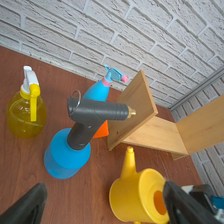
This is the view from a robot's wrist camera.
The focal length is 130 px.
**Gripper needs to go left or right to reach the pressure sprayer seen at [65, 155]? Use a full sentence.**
In this image, the pressure sprayer seen at [65, 155] sits on the gripper's left.

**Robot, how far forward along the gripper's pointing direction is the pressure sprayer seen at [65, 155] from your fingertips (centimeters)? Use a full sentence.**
Along where the gripper points, the separation between its tips and the pressure sprayer seen at [65, 155] is 13.1 centimeters.

